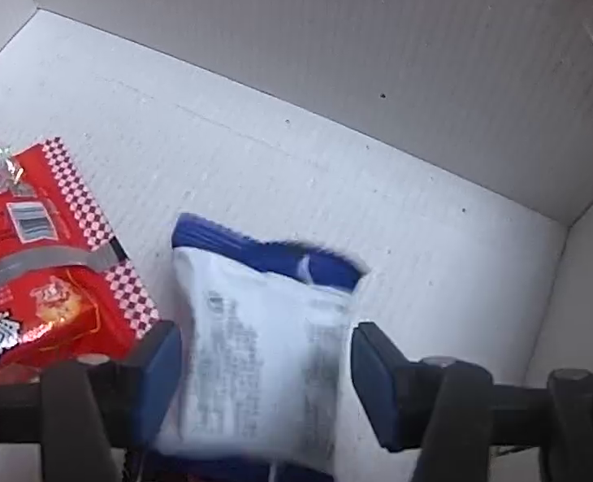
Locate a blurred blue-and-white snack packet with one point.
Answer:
(265, 340)

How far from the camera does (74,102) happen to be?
9.52 inches

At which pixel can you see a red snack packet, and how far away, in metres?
[13, 292], 0.172 metres

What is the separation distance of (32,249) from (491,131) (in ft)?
0.539

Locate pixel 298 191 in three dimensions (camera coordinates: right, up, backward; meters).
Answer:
(0.001, 0.019, -0.231)

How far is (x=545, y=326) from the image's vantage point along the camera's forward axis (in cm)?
20.7

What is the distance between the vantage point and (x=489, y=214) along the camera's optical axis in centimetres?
23.2

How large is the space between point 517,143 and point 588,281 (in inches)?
2.27

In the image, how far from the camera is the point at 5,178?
19.9cm

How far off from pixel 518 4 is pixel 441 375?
0.390ft

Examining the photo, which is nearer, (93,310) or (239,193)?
(93,310)

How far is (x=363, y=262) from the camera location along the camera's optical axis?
221 millimetres

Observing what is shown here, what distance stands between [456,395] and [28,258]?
0.144m

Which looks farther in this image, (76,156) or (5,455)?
(76,156)

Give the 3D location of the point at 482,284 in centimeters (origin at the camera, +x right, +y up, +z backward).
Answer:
(7.0, -1.7, -22.0)

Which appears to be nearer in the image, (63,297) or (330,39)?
(63,297)

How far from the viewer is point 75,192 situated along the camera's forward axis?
21.3 cm

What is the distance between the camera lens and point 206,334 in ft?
0.477

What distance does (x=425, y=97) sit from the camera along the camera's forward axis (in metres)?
0.211
